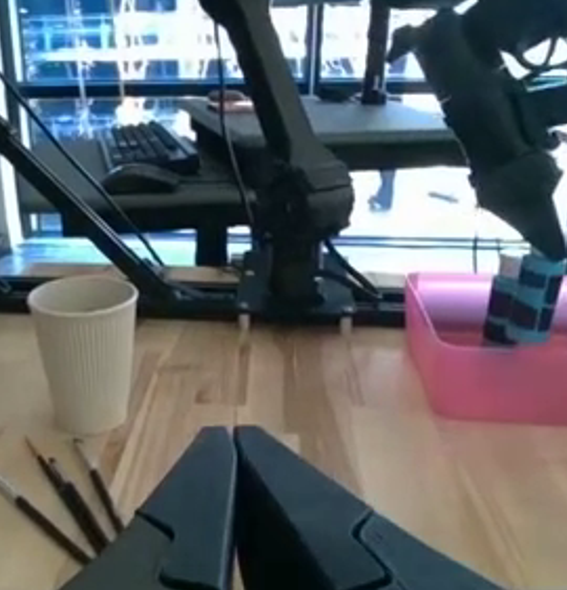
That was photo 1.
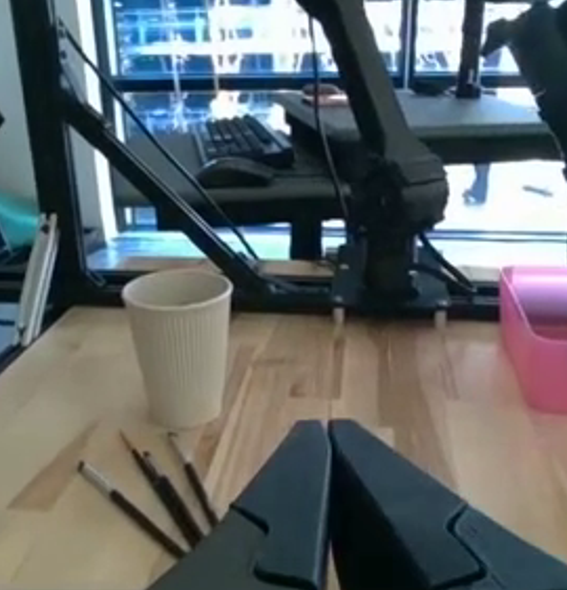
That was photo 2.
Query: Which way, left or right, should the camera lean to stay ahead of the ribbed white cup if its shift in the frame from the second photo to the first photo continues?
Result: left
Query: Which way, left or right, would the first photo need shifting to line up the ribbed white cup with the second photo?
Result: right
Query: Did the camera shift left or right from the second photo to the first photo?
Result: right
